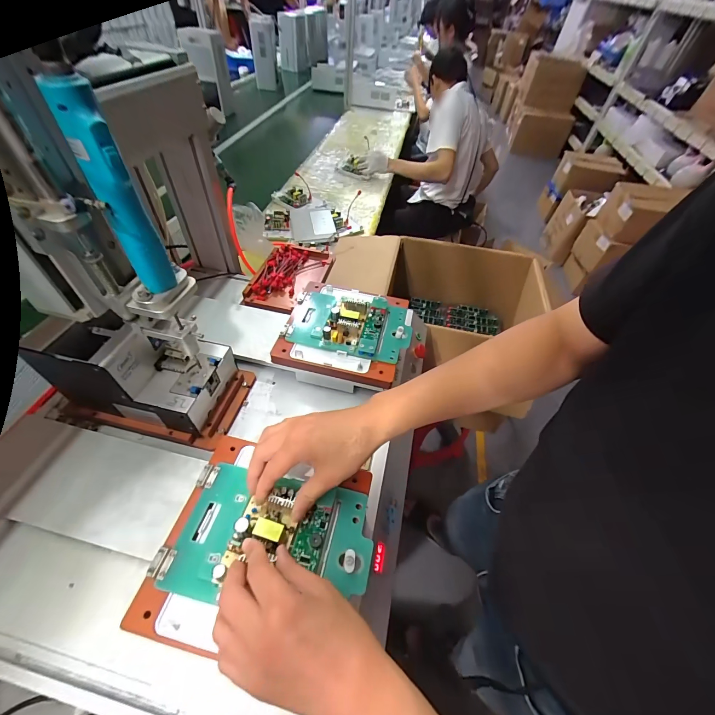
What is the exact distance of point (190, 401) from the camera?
43.2 cm

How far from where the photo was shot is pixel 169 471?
422 millimetres

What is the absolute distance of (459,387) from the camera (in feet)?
1.159

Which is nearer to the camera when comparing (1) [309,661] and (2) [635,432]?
(1) [309,661]

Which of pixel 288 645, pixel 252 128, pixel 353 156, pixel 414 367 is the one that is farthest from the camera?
pixel 252 128

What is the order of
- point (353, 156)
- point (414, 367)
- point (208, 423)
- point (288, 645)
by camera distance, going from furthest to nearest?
1. point (353, 156)
2. point (414, 367)
3. point (208, 423)
4. point (288, 645)

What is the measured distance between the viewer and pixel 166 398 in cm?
43.3

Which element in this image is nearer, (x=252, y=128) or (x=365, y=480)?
(x=365, y=480)

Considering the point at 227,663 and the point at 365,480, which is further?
the point at 365,480

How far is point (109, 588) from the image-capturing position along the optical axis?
1.194ft

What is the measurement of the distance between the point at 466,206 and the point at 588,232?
3.234 feet

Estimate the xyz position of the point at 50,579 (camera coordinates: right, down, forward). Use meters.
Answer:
(-0.344, 0.249, 0.363)

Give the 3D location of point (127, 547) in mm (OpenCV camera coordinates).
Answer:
(-263, 218, 370)

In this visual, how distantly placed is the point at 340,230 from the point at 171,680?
1071 mm

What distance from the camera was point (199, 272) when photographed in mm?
716

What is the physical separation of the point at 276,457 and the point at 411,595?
108.8 cm

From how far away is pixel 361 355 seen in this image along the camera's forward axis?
519 millimetres

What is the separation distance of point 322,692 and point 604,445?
0.308 metres

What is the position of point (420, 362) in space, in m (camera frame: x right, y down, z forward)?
(0.123, 0.009, 0.634)

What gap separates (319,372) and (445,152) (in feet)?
4.317

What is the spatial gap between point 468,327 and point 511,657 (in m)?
0.826

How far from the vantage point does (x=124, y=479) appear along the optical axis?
41.4cm

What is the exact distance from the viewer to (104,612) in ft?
1.152
